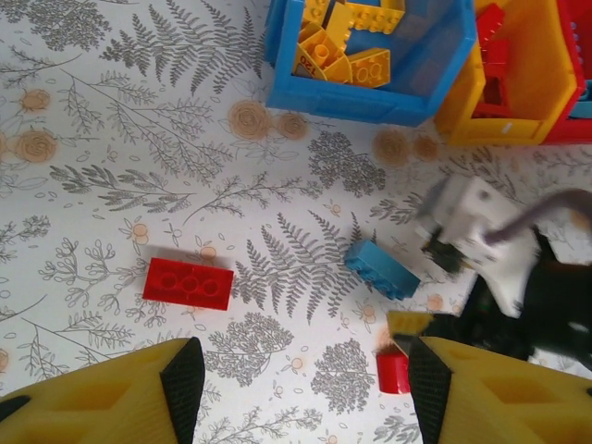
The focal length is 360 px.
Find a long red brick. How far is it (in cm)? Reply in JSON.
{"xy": [187, 283], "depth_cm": 27.9}
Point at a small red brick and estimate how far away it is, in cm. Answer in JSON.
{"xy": [393, 372], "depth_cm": 31.7}
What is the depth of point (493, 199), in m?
0.210
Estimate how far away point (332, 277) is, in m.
0.333
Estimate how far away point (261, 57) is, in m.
0.352
